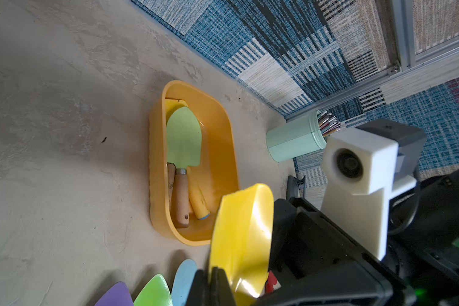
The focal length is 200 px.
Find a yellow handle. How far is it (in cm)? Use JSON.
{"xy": [195, 195], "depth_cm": 34.5}
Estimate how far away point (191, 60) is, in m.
0.48
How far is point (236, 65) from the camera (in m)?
0.60
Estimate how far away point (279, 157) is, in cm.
65.2
